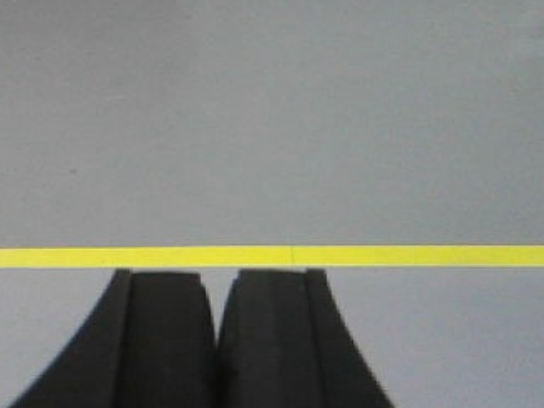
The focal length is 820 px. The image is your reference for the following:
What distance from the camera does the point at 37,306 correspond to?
4.452 ft

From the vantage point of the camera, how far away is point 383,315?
1.330m

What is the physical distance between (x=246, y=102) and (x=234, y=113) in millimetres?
55

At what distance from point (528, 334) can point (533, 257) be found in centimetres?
17.9

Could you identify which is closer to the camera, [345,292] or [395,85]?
[345,292]

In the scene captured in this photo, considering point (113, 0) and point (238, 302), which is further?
point (113, 0)

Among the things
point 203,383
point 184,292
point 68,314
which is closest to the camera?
point 203,383

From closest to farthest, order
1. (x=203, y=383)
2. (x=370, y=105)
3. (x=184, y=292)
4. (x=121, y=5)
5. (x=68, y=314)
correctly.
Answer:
(x=203, y=383), (x=184, y=292), (x=68, y=314), (x=370, y=105), (x=121, y=5)

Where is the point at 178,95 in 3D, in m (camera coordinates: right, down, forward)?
(-0.218, -0.252, 1.888)

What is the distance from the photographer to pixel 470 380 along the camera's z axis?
4.043ft

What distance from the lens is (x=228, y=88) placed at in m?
1.910

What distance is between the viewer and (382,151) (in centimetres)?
168.8

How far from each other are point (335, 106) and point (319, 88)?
0.093 metres

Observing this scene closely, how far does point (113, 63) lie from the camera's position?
201.8cm

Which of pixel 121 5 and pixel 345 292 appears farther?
pixel 121 5

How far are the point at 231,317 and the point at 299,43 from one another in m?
2.006

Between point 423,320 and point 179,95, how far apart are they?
840mm

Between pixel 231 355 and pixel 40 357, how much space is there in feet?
3.956

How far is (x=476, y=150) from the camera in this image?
168.5 cm

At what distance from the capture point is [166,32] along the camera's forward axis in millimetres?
2148

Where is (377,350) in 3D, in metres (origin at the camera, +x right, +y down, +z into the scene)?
(0.155, 0.217, 1.270)

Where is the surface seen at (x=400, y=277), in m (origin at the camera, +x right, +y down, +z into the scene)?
(0.212, 0.120, 1.400)

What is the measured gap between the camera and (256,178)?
1629 millimetres
